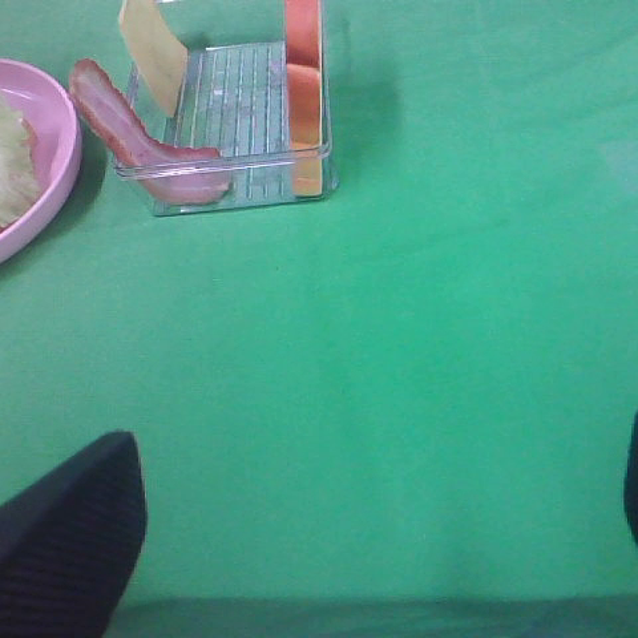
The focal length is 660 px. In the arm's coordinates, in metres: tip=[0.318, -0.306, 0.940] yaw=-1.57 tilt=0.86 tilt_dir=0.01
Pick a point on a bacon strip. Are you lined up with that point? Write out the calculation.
Bacon strip: at (108, 112)
Spot straight below the gripper: (366, 580)
Gap right in the picture ≈ -0.150 m
Gap up in the picture ≈ 0.250 m
Picture right, in the arm's axes = (cos(yaw), sin(yaw)) = (cos(-1.57), sin(-1.57)) = (0.001, -1.000)
Picture up, in the arm's axes = (-sin(yaw), cos(yaw)) = (1.000, 0.001)
Move = gap right × picture right + gap up × picture up = -0.150 × (0.001, -1.000) + 0.250 × (1.000, 0.001) = (0.250, 0.150) m
New position = tip + move = (0.318, -0.306) + (0.250, 0.150) = (0.568, -0.156) m
Distance to move = √(0.250² + 0.150²) = 0.292 m
Lined up (within 0.02 m)? 0.292 ≥ 0.02, so no
